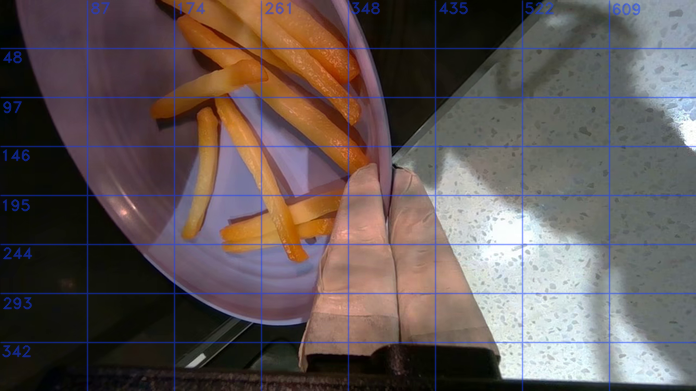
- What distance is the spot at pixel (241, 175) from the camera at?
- It's about 18.9 cm away.
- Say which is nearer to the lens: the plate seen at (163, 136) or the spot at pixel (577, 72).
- The spot at pixel (577, 72) sits closer.
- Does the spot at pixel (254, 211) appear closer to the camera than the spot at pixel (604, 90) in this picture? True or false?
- false
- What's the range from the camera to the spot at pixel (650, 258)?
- It's 16.9 cm away.
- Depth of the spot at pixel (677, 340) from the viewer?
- Approximately 17.7 cm.
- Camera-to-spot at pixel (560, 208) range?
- About 18.1 cm.
